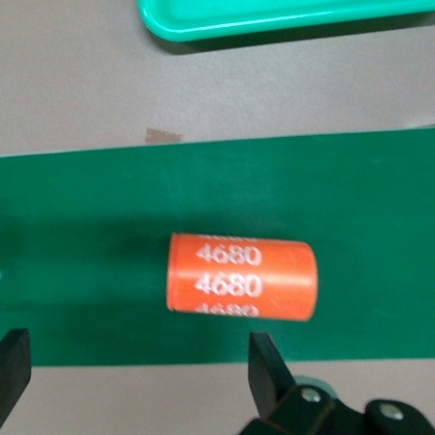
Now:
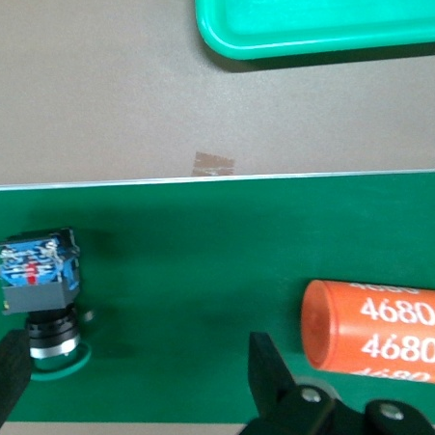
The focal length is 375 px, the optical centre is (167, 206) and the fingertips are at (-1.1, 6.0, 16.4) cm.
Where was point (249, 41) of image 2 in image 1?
[187, 25]
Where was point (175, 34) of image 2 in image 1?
[124, 21]
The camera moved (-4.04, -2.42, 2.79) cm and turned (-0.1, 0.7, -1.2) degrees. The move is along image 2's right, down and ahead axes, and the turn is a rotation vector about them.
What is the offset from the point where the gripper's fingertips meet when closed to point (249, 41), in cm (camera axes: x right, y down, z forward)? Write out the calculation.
In image 1: (187, 25)
Lens distortion: small
Corrected for the turn = (187, 25) rotated by (0.1, -0.7, 1.2) degrees = (186, 25)
Shift in x = 186 - 249 = -63 px
Pixels from centre = 186 - 167 = 19 px
Depth = (focal length * move right - pixels from centre * move ahead) / shift = (375 * (-4.04) - 19 * 2.79) / (-63) = (-1515 - 53.01) / (-63) = -1568.01 / (-63) = 24.9 cm
Right of the camera = (x - centre x) * depth / focal length = (249 - 167) * 24.9 / 375 = 5.4 cm
Down from the camera = (y - centre y) * depth / focal length = (41 - 206) * 24.9 / 375 = -11.0 cm
From the fingertips = (right, down, depth) - fingertips = (5.4, -11.0, 24.9) - (-1.1, 6.0, 16.4) = (6.5, -17.0, 8.5) cm
Is that point where the fingertips would close? no
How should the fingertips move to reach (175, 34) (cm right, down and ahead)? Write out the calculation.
In image 1: (124, 21)
Lens distortion: small
Corrected for the turn = (124, 21) rotated by (0.1, -0.7, 1.2) degrees = (123, 19)
Shift in x = 123 - 175 = -52 px
Pixels from centre = 123 - 167 = -44 px
Depth = (focal length * move right - pixels from centre * move ahead) / shift = (375 * (-4.04) - (-44) * 2.79) / (-52) = (-1515 - (-122.76)) / (-52) = -1392.24 / (-52) = 26.8 cm
Right of the camera = (x - centre x) * depth / focal length = (175 - 167) * 26.8 / 375 = 0.6 cm
Down from the camera = (y - centre y) * depth / focal length = (34 - 206) * 26.8 / 375 = -12.3 cm
From the fingertips = (right, down, depth) - fingertips = (0.6, -12.3, 26.8) - (-1.1, 6.0, 16.4) = (1.7, -18.3, 10.4) cm
Is that point where the fingertips would close? no
